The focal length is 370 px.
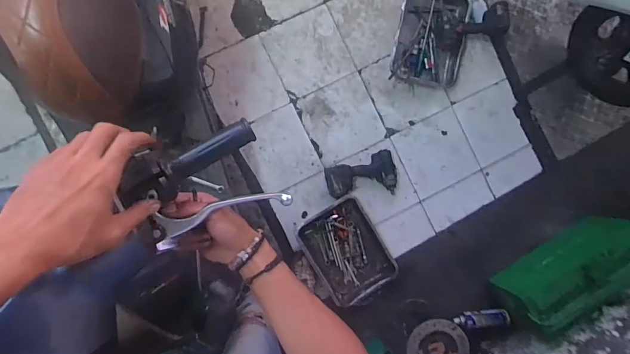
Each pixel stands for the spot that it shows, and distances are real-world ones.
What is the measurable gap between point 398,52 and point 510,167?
716 mm

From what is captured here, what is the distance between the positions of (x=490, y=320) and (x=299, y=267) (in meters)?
0.848

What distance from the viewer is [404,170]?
5.122 ft

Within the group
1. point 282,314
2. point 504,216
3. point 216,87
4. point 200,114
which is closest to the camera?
point 282,314

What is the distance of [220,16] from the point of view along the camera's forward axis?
145.9 centimetres

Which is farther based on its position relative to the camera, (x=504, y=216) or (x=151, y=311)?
(x=504, y=216)

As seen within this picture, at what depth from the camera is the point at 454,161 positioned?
5.243 ft

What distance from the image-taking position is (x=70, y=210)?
32.9cm

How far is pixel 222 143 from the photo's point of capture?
466 millimetres

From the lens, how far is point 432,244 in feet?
5.257

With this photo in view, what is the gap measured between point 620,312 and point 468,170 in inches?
30.71

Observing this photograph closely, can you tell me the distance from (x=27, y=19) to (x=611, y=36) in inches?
72.42

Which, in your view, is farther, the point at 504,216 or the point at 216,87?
the point at 504,216

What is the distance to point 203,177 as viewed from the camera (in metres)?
1.159

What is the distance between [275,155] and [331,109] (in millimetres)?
299

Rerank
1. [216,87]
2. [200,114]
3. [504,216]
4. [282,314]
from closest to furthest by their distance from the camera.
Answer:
[282,314], [200,114], [216,87], [504,216]

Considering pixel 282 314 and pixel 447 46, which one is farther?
pixel 447 46

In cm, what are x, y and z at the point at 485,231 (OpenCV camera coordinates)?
(75.3, 24.1, 163.8)

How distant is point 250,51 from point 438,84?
2.620 ft

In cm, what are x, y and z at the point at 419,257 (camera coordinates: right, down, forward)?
(44.2, 34.3, 157.4)

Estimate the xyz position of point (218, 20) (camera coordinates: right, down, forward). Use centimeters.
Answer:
(-37.9, -61.6, 145.8)

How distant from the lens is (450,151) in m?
1.594

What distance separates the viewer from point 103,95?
777mm
